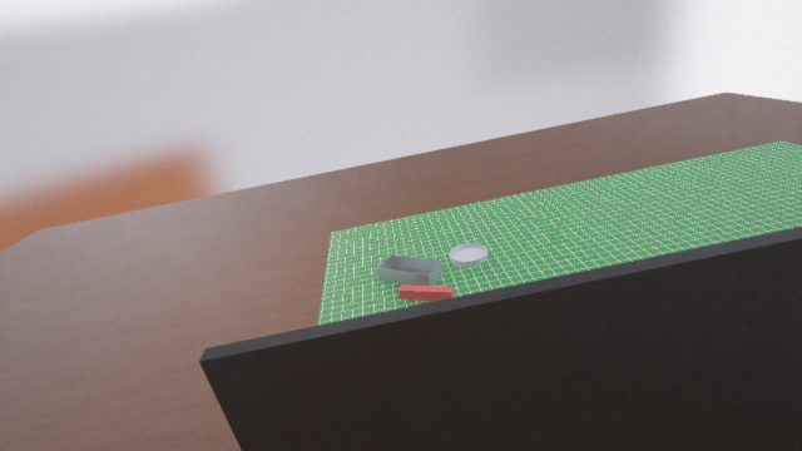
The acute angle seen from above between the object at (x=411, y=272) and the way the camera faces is 56°.
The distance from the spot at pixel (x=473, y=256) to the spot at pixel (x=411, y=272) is 6.1 inches.
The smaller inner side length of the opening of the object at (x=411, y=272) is 2.4 inches.
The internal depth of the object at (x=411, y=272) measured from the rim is 1.2 inches.
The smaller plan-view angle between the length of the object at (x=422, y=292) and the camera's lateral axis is 19°.
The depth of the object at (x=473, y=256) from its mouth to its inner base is 0.5 inches.
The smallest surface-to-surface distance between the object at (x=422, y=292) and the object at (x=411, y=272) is 1.0 inches.
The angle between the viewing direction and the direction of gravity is 66°.
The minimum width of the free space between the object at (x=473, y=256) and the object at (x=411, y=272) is 1.5 inches.
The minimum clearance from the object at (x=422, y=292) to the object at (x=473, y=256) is 4.6 inches.
